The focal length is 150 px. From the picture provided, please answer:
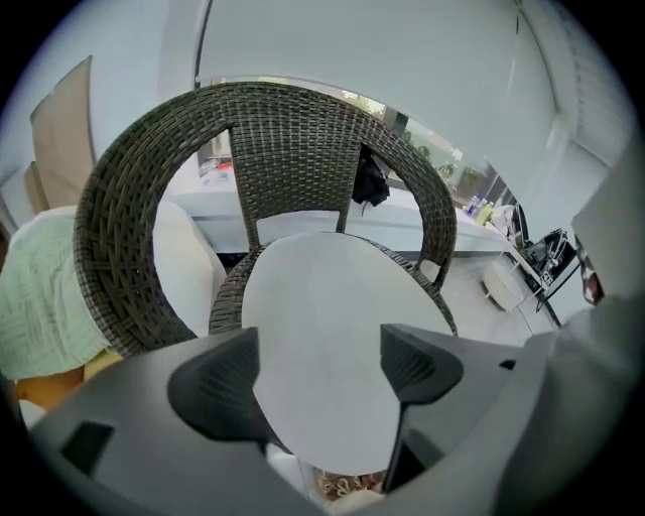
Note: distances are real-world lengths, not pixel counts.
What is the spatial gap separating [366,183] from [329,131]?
203 millimetres

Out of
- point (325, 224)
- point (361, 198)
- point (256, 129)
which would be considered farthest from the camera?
point (325, 224)

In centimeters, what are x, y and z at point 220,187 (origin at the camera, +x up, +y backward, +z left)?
(23.5, -43.6, 34.8)

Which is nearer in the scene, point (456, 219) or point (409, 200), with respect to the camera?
point (456, 219)

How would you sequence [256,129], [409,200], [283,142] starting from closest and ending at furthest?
[256,129]
[283,142]
[409,200]

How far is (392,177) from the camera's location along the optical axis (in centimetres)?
82.7

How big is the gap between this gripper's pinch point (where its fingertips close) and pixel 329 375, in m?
0.10

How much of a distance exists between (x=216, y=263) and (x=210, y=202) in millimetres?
241

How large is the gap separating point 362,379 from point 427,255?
290mm

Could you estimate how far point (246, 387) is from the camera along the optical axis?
0.06 m

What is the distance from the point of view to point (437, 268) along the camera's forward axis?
0.30m

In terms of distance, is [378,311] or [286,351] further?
[378,311]

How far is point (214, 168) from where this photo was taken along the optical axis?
535 millimetres

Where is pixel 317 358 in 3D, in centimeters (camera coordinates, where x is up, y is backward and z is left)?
(-13.0, -17.2, 0.6)

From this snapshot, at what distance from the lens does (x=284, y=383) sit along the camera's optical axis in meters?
0.14

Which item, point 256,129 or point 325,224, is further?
point 325,224

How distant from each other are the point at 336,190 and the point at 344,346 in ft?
1.03

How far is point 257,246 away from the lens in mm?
308

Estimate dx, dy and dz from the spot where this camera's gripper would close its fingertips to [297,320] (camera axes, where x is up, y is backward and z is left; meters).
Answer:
(-0.037, -0.093, 0.043)

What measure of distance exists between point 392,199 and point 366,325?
2.195ft

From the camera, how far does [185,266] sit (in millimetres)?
303

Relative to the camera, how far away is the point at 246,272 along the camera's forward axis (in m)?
0.26

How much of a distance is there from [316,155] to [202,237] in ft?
1.35

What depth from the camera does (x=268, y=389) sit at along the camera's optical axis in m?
0.13

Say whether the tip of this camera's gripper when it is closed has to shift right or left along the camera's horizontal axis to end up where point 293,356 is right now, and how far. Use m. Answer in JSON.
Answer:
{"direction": "left", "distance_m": 0.044}

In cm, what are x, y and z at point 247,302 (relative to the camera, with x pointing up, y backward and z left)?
(-6.9, -20.9, 11.2)

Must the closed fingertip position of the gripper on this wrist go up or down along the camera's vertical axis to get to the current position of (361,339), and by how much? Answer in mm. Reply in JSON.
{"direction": "down", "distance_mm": 64}
